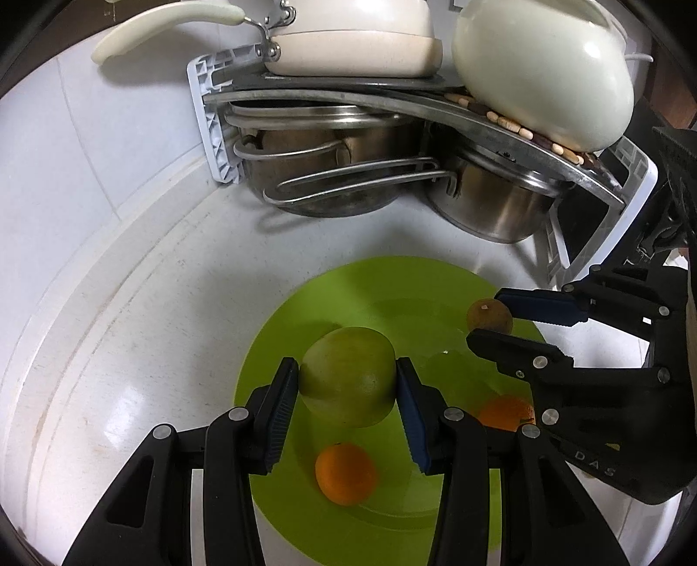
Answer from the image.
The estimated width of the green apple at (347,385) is 0.04 m.
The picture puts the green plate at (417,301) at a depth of 0.19 m.
